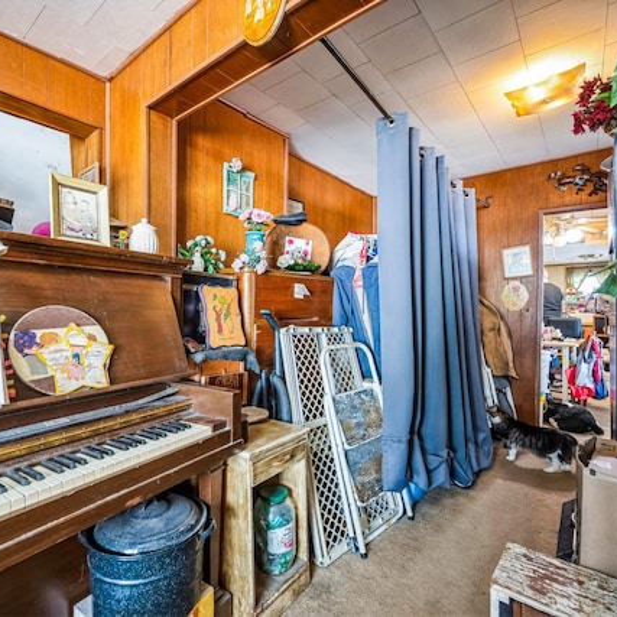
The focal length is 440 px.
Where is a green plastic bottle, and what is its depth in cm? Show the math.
Position in the image: (273, 529)
Endpoints: (273, 484), (275, 572)
Size in pixels = sqrt((275 - 273)**2 + (572 - 484)**2) = 88 px
Real size ~ 29.8 cm
Distance = focal length * real size / size in pixels = 440 * 29.8 / 88 = 149.0 cm
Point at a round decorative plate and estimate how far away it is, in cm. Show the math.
Position in the image: (44, 337)
Endpoints: (15, 372), (78, 309)
Size in pixels = sqrt((78 - 15)**2 + (372 - 309)**2) = 89 px
Real size ~ 23.0 cm
Distance = focal length * real size / size in pixels = 440 * 23.0 / 89 = 113.7 cm
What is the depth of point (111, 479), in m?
1.009
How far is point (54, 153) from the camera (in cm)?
187.5
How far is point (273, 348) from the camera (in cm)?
194.9
